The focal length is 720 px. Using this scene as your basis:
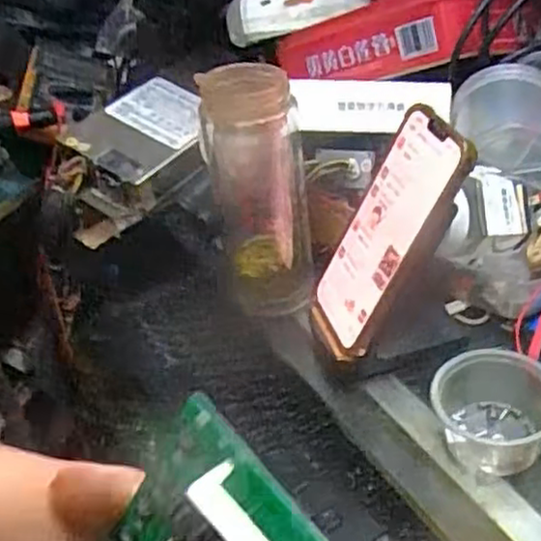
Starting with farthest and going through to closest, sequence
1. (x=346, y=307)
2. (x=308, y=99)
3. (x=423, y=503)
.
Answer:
1. (x=308, y=99)
2. (x=346, y=307)
3. (x=423, y=503)

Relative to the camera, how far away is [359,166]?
0.570 meters

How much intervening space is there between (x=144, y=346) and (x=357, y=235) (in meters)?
0.309

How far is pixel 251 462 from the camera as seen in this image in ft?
0.646

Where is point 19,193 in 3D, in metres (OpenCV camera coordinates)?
(-0.251, -0.077, 0.796)

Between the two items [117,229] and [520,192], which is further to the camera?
[117,229]

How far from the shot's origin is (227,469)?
19.8cm

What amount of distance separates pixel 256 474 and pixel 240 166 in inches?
13.64

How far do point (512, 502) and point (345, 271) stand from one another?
19.0 centimetres

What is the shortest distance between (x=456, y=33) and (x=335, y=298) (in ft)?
0.790

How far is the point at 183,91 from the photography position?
2.309ft

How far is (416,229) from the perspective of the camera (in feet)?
1.451

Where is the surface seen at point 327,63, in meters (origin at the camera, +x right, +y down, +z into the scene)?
(0.052, -0.179, 0.637)

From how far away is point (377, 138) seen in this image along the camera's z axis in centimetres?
57.2

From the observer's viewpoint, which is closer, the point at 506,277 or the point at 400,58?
the point at 506,277

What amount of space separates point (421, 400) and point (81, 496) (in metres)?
0.277

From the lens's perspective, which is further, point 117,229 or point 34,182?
point 34,182

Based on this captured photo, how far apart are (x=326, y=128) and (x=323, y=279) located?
0.432 feet

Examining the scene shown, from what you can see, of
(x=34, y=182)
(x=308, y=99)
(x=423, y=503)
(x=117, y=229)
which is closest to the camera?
(x=423, y=503)

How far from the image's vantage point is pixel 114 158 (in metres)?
0.664

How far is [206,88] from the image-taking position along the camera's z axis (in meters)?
0.478

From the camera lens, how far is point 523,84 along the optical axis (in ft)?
1.699

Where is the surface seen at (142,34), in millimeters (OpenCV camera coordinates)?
(-135, -256, 837)
